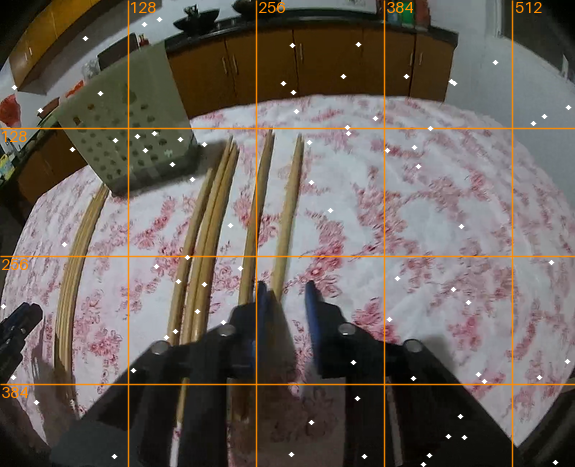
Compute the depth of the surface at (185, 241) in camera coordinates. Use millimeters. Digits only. 159
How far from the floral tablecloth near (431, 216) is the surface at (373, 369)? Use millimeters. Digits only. 145
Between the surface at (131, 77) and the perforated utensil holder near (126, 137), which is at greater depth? perforated utensil holder near (126, 137)
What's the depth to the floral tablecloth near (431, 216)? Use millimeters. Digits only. 154
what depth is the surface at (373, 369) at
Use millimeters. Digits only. 59
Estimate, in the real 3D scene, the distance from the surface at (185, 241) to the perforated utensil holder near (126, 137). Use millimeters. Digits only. 129
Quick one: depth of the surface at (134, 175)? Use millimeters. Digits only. 201
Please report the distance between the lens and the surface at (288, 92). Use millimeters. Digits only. 1159
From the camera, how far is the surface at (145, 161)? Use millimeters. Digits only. 191
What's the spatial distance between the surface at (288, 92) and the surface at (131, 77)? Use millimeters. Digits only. 1294
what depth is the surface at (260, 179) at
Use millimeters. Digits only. 190
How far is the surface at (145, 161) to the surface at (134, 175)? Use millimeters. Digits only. 26
